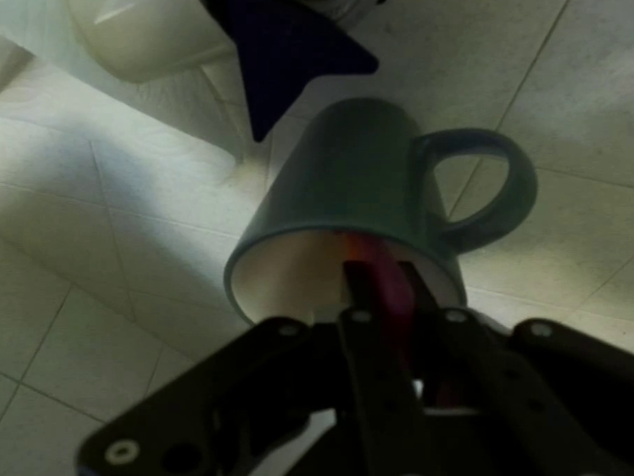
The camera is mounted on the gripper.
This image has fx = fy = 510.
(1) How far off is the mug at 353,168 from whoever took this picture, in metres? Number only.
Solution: 0.188
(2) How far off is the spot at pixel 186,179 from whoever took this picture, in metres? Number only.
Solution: 0.309
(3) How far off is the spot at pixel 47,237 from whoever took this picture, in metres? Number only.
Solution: 0.384
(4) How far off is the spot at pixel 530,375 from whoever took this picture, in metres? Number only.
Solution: 0.100
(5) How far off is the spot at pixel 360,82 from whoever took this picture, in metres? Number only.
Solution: 0.242
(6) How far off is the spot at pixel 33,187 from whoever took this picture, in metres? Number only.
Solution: 0.340
